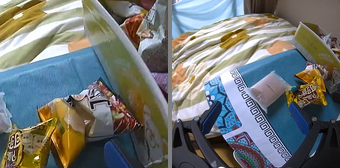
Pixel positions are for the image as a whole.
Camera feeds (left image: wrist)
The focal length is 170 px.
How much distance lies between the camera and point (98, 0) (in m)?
0.258

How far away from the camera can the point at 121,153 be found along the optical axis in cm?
9.8

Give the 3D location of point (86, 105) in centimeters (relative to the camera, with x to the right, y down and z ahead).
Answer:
(0.3, 2.2, 18.1)

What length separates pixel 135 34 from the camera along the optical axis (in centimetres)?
24.4

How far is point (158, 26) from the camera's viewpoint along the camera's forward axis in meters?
0.185

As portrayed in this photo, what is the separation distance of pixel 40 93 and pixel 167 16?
0.225 m

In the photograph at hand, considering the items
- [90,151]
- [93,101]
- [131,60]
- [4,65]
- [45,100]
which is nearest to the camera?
[131,60]

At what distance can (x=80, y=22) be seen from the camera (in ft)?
1.988

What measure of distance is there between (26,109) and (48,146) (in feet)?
0.370

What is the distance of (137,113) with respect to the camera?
0.180 meters

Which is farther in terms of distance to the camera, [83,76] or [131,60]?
[83,76]

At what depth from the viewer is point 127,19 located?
24.9cm

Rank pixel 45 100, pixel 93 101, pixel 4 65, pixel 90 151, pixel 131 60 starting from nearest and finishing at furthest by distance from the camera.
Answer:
pixel 131 60 → pixel 93 101 → pixel 90 151 → pixel 45 100 → pixel 4 65

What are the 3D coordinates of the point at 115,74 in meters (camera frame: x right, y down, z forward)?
(0.043, -0.013, 0.227)

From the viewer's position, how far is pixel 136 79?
16.1cm

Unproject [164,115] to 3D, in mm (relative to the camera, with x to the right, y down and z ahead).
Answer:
(65, 23, 122)

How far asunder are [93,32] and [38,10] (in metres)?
0.494

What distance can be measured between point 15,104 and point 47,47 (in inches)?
12.90

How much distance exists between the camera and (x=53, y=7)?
2.194ft

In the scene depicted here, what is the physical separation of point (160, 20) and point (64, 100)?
0.495 ft

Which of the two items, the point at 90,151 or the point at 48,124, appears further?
the point at 90,151

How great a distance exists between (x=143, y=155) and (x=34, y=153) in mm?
130

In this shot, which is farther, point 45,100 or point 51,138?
point 45,100
